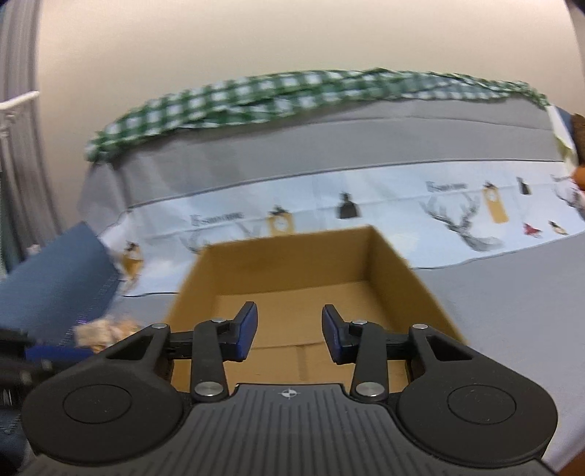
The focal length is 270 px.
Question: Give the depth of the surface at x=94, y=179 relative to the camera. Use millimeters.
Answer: 594 millimeters

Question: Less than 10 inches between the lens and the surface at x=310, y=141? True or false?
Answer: false

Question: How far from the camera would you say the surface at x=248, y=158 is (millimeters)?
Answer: 642 millimeters

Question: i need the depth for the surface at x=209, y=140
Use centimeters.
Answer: 62.8 centimeters

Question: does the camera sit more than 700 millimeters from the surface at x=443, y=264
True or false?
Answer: false

